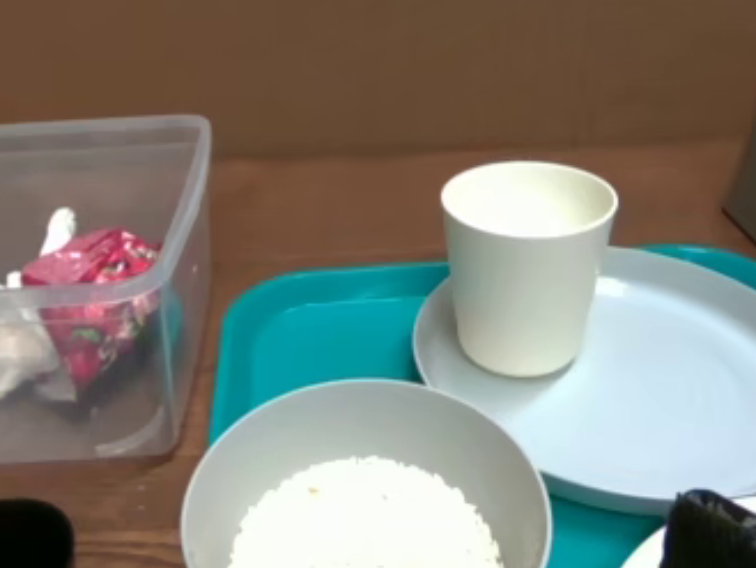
- Rotating the image by a half turn, which half holds the white cup, left or right?
= left
- Which way should the camera turn, left or right, for the white cup to still be visible after whatever is at the centre of the current view has left the frame?
= right
